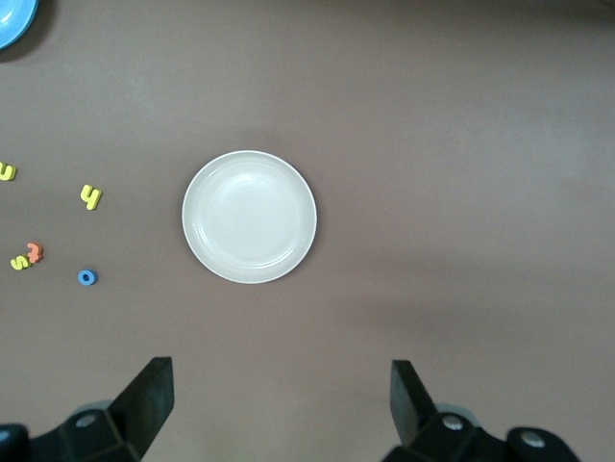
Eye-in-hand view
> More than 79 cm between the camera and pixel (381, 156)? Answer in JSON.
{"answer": false}
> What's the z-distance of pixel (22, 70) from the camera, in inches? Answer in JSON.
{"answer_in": 20.9}
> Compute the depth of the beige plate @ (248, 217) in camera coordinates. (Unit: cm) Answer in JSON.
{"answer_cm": 57.0}
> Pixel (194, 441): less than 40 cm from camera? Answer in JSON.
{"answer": false}
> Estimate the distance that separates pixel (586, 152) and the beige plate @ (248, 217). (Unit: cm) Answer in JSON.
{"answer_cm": 53.0}
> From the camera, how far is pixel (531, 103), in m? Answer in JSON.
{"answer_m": 0.553}
